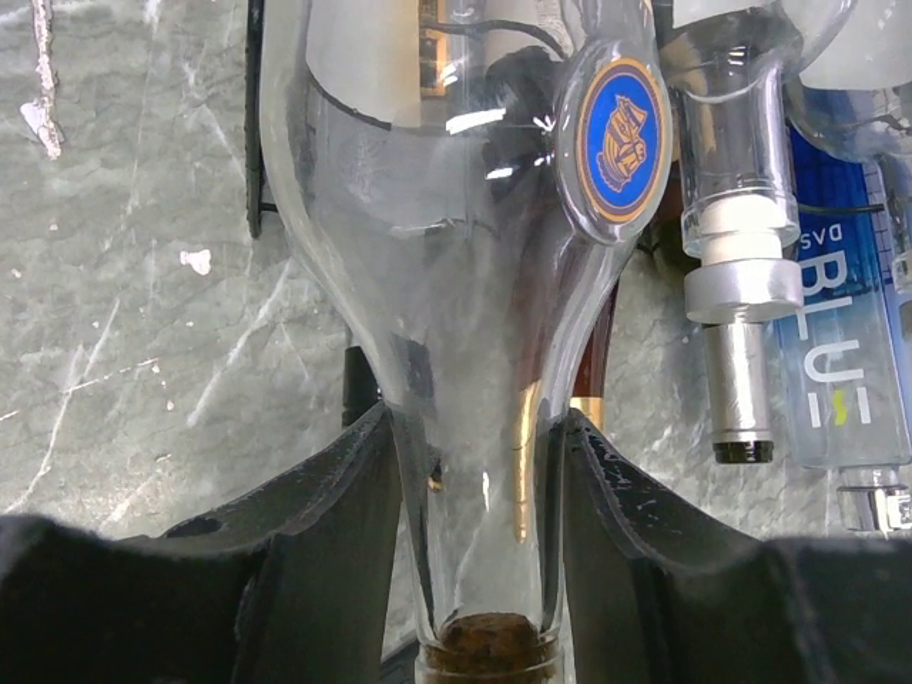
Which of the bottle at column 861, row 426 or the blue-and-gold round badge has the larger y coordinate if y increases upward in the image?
the blue-and-gold round badge
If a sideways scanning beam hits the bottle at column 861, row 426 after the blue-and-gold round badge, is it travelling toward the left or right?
right
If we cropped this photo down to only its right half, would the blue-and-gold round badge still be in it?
yes
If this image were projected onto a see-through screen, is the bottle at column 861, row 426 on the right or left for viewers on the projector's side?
right
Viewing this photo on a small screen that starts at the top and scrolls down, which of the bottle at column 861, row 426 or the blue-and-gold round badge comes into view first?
the blue-and-gold round badge
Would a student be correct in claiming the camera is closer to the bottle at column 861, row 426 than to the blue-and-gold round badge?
no
